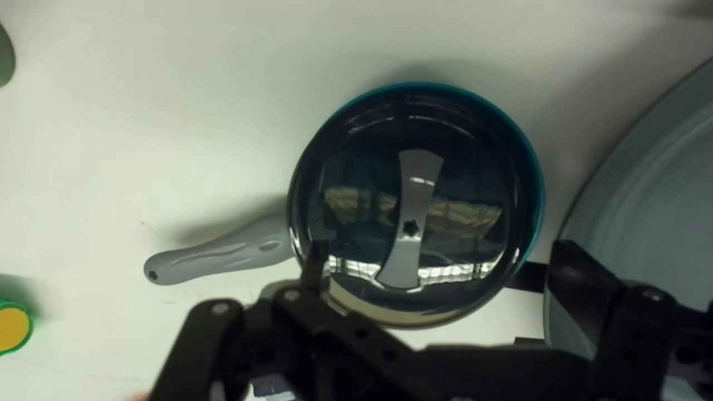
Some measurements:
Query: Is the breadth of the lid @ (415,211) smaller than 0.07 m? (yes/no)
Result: no
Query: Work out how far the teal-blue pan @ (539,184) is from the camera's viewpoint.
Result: 17.8 cm
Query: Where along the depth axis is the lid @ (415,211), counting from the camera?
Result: 17.9 cm
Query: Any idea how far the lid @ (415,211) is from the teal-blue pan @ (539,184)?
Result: 5.5 cm
